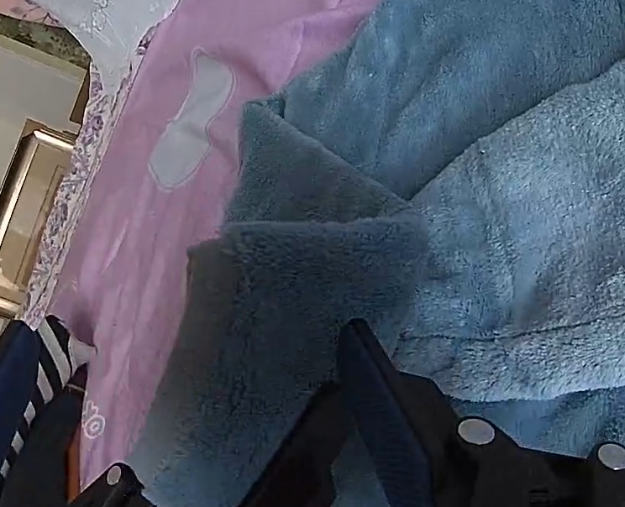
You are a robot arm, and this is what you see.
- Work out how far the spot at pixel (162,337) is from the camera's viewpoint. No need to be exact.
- about 40 centimeters
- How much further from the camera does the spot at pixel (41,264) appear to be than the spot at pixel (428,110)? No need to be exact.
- about 68 centimeters
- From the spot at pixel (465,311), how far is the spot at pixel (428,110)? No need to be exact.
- about 10 centimeters
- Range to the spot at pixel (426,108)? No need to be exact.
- about 23 centimeters
